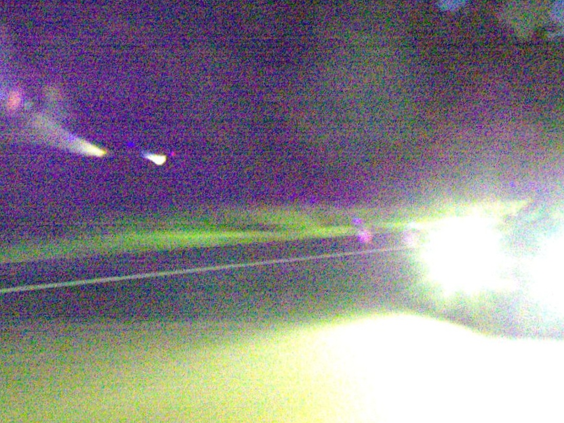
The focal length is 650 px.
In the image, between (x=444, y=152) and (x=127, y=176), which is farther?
(x=444, y=152)

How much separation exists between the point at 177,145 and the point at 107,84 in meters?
2.96

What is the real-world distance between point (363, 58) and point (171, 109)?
12943mm

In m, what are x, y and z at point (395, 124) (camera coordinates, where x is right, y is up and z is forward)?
(5.53, 4.16, 32.38)

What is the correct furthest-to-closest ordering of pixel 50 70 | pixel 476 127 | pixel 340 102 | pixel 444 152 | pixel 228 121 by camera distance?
1. pixel 476 127
2. pixel 444 152
3. pixel 340 102
4. pixel 228 121
5. pixel 50 70

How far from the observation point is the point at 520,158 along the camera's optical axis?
121 feet

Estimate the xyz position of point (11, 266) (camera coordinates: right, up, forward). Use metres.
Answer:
(-4.56, -0.89, 10.78)

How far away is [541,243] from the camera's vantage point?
7.40m

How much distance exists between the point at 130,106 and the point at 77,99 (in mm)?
1993

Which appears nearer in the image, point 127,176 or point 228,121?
point 127,176

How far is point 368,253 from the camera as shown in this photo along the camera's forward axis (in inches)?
520

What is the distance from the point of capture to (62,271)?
410 inches

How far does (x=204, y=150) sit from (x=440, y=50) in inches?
1070

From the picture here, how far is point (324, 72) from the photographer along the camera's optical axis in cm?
3211

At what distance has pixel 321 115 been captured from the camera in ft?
96.7

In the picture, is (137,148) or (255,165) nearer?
(137,148)

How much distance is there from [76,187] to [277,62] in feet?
55.2

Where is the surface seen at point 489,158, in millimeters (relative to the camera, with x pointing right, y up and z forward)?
(11112, 2788, 35712)

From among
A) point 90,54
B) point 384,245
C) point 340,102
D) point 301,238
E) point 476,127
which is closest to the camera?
point 384,245

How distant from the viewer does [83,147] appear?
62.2 feet

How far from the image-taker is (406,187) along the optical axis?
2682cm

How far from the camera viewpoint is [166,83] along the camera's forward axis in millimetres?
22834

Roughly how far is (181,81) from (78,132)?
5.10m
